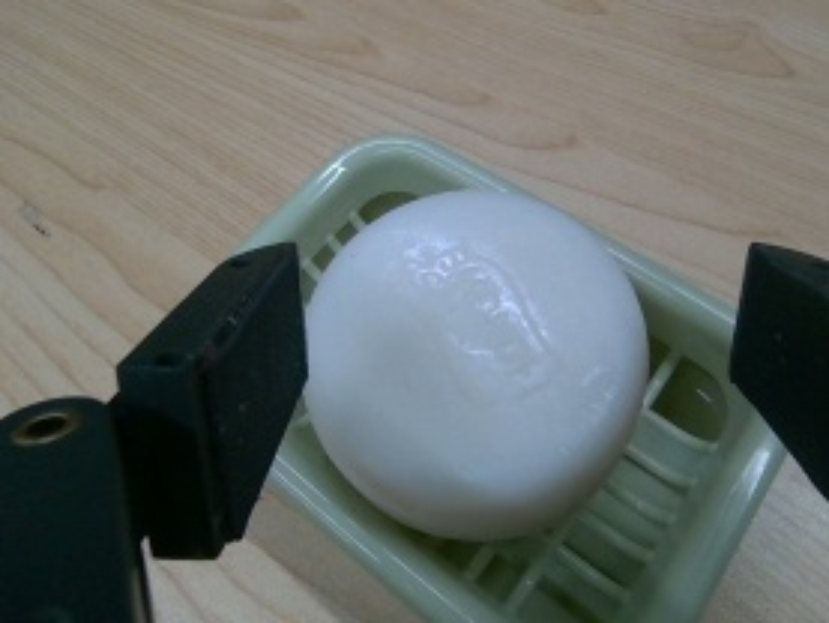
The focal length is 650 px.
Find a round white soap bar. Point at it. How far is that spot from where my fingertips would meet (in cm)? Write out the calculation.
Where the fingertips would meet: pixel (517, 301), depth: about 11.2 cm
Round white soap bar: pixel (474, 393), depth: about 11.0 cm
Forward = object depth - fingertip depth = 11.0 - 11.2 = -0.2 cm
Right of the fingertips: about -0.7 cm
Down from the fingertips: about 1.6 cm
Straight-line distance = sqrt(forward^2 + right^2 + down^2) = sqrt((-0.2)^2 + (-0.7)^2 + 1.6^2) = 1.8 cm
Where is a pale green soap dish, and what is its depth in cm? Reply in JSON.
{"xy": [626, 564], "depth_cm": 12.7}
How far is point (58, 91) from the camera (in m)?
0.230
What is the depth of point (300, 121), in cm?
21.6
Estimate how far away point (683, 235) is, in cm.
18.4
